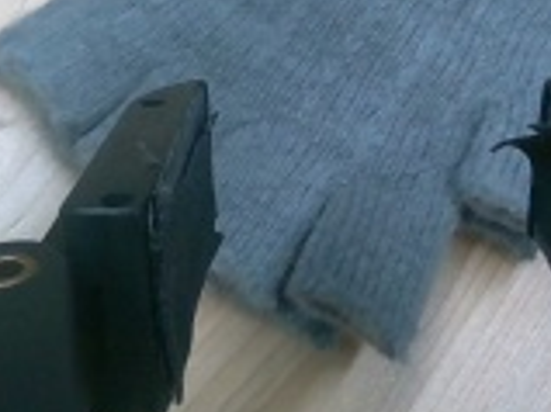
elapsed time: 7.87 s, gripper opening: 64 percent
(1) How far away does the point at (230, 91) sit from the point where this was shot? [millimetres]
Solution: 153 mm.
(2) Check whether the distance from the camera to the point at (310, 115) exceeds 90 mm. Yes or no?
Solution: Yes.
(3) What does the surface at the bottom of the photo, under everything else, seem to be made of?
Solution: It seems to be made of light-coloured wood, or something with a wood-like grain.
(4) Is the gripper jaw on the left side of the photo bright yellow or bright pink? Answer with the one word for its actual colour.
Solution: Black
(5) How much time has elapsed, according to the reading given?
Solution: The elapsed time is 7.87 s.
(6) Work out how far the glove at (372, 15) is from the camera's viewpoint. [millimetres]
Solution: 159 mm.
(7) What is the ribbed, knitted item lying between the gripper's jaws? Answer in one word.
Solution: Glove
(8) In this image, which is closer: the point at (178, 88) or the point at (36, 292)?
Solution: The point at (36, 292).
